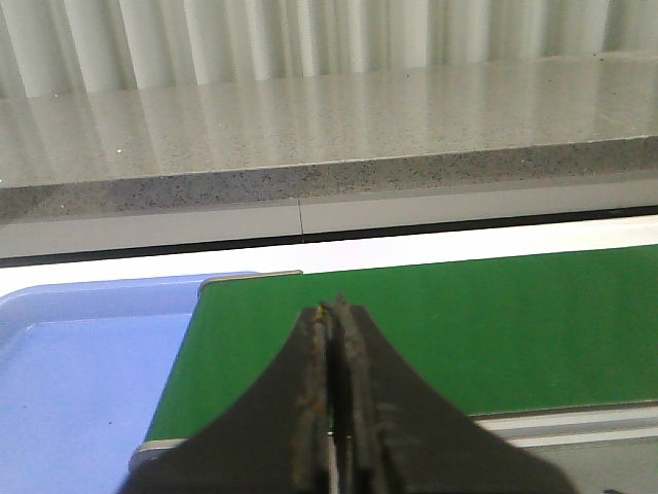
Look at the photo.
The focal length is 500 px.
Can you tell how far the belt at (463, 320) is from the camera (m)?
0.313 m

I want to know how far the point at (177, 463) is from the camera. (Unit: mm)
60 mm

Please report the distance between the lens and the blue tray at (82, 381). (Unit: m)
0.386 m

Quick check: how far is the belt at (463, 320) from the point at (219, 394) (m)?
0.151 m

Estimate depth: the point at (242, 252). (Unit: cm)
55.9 cm

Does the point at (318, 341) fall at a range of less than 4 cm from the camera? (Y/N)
N

